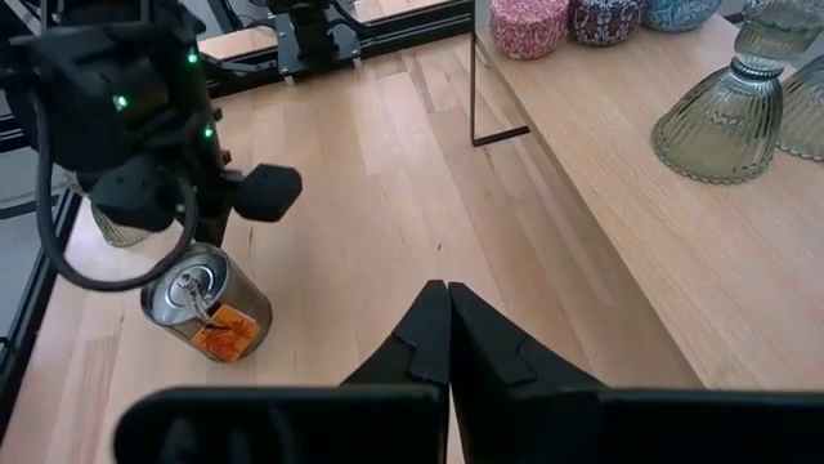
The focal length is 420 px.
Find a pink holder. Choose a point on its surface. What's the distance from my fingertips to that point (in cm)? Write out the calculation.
Where the fingertips would meet: pixel (448, 301), depth: about 10.9 cm
Pink holder: pixel (528, 21), depth: about 32.0 cm
Ahead = object depth - fingertip depth = 32.0 - 10.9 = 21.1 cm
Right of the fingertips: about 8.3 cm
Down from the fingertips: about -18.0 cm
Distance = sqrt(ahead^2 + right^2 + down^2) = sqrt(21.1^2 + 8.3^2 + (-18.0)^2) = 28.9 cm
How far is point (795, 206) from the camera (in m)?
0.239
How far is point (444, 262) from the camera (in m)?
0.418
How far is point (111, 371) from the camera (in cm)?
39.8
